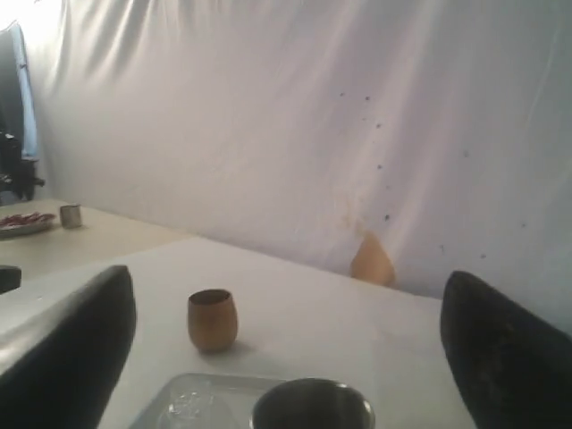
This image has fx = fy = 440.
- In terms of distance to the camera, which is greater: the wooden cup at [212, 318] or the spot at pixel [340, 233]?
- The spot at pixel [340, 233]
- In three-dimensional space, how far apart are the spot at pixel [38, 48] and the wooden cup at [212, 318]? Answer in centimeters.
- Approximately 179.1 centimetres
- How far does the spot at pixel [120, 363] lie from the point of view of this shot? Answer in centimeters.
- Approximately 11.3 centimetres
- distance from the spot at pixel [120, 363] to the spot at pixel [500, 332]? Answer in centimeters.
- Approximately 9.0 centimetres
